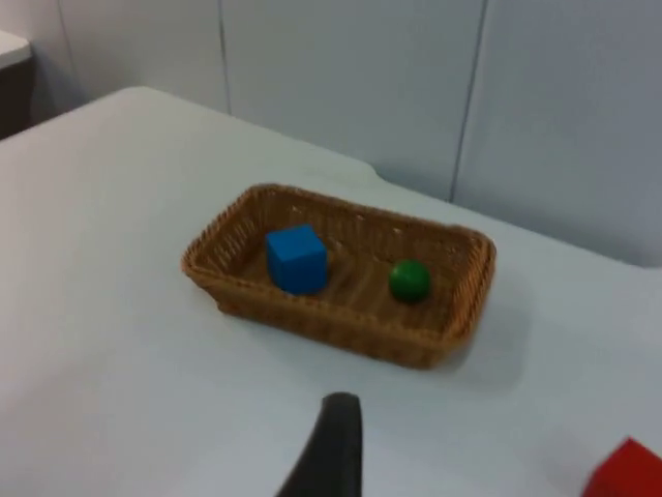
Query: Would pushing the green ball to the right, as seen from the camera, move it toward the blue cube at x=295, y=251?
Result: No.
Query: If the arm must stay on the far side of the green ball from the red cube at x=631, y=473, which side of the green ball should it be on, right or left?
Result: Left.
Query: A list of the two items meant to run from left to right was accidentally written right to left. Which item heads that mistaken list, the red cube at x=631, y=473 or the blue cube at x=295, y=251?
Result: The red cube.
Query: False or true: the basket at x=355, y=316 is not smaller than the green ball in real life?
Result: True.
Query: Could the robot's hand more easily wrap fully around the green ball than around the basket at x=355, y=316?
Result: Yes.
